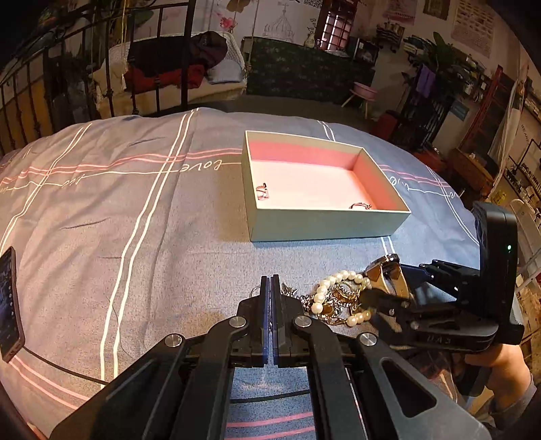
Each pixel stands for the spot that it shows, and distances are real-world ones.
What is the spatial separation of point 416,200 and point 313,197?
0.25m

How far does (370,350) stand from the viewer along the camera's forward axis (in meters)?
0.06

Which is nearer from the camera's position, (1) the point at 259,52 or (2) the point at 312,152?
(2) the point at 312,152

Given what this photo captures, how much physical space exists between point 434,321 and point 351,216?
13.4cm

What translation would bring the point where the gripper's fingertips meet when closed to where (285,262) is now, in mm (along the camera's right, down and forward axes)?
(15, 0, 73)

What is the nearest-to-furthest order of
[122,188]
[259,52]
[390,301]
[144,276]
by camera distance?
[390,301], [144,276], [122,188], [259,52]

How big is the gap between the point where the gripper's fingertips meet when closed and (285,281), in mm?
63

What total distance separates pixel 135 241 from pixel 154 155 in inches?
7.13

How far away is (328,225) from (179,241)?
0.514 feet

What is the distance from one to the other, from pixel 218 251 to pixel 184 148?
0.22 meters

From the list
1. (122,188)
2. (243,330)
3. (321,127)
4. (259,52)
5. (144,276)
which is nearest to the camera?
(243,330)

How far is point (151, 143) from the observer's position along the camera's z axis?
0.32 metres

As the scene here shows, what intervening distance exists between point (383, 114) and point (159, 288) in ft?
7.71

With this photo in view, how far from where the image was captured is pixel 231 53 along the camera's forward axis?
128.3 centimetres

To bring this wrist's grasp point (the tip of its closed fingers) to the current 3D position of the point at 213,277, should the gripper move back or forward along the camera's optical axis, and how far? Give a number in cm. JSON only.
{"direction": "forward", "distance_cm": 4.9}

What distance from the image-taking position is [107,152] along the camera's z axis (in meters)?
0.29

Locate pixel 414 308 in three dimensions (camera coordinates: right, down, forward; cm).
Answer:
(11.0, 6.2, 12.3)

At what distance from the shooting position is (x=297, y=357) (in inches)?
2.55

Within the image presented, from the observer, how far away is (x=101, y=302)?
0.14m

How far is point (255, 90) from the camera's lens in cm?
204.7

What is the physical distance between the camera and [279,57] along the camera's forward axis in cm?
177.3

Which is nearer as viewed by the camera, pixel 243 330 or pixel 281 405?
pixel 243 330

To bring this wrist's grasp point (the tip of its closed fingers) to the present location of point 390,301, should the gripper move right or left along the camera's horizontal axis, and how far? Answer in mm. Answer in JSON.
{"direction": "right", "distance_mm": 101}

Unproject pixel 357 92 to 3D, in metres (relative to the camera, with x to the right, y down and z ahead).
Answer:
(1.166, -1.817, 2.176)

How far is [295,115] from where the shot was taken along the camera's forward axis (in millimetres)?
1829

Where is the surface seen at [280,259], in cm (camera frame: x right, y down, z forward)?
(1.0, 3.1, 20.5)

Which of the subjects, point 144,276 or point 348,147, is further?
point 348,147
